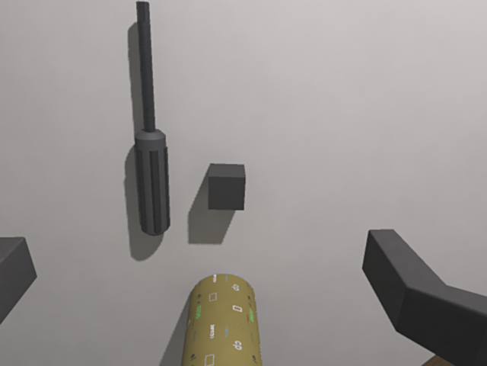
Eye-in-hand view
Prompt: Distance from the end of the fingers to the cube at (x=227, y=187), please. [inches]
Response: ~4.6 in

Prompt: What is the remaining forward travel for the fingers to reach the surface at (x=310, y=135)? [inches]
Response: ~5.4 in

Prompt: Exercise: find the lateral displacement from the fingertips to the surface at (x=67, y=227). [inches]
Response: 4.4 in to the left

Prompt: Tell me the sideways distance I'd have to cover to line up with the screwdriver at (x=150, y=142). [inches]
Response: 1.6 in to the left

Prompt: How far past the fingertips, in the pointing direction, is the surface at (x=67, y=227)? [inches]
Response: ~5.3 in

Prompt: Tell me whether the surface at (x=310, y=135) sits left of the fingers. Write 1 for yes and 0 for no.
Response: 0

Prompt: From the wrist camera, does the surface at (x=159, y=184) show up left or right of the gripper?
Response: left

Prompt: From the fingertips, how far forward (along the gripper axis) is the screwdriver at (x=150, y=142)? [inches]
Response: ~4.6 in

